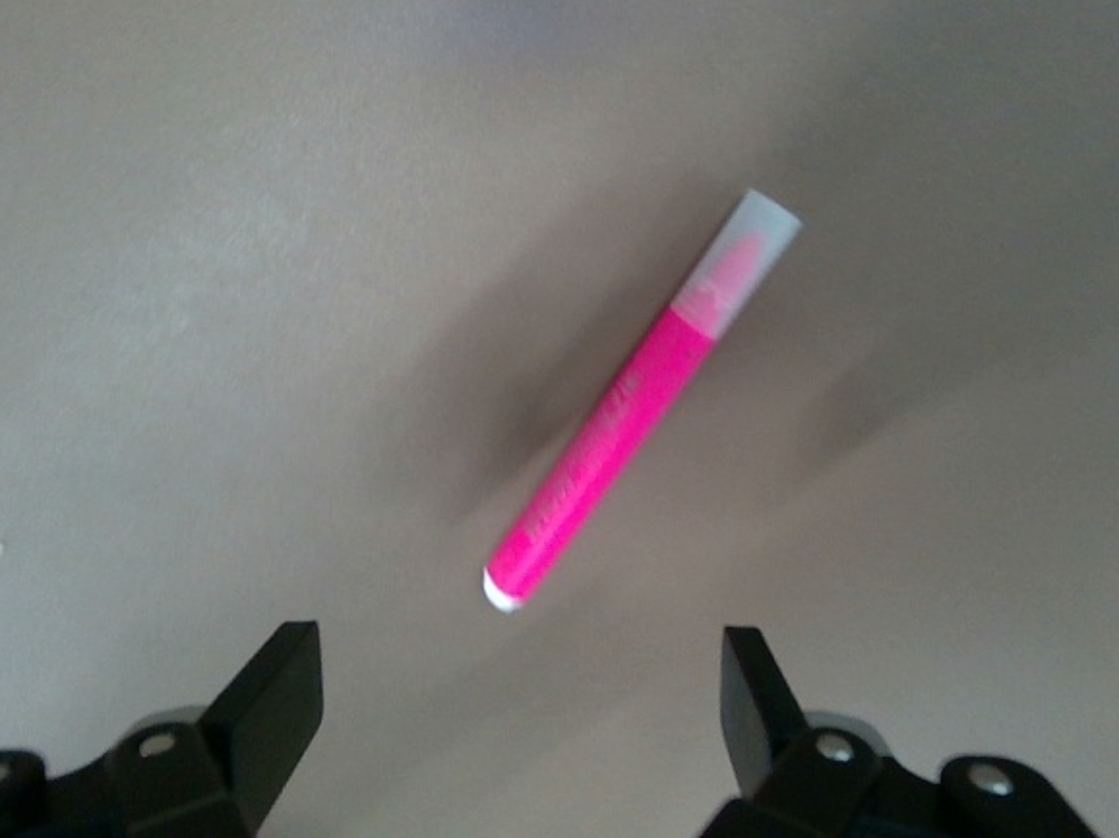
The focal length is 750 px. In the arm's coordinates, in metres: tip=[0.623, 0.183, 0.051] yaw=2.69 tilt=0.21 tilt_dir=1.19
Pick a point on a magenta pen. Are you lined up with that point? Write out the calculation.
Magenta pen: at (759, 227)
Going straight down, the gripper lands at: (535, 527)
Error right in the image ≈ 0.058 m
Error up in the image ≈ 0.084 m
Image right, in the arm's axes = (cos(yaw), sin(yaw)) = (cos(2.69), sin(2.69)) = (-0.900, 0.436)
Image up, in the arm's axes = (-sin(yaw), cos(yaw)) = (-0.436, -0.900)
Move = error right × image right + error up × image up = 0.058 × (-0.900, 0.436) + 0.084 × (-0.436, -0.900) = (-0.089, -0.050) m
New position = tip + move = (0.623, 0.183) + (-0.089, -0.050) = (0.534, 0.133) m
Distance to move = √((-0.089)² + (-0.050)²) = 0.102 m
Lined up (within 0.02 m)? 0.102 ≥ 0.02, so no
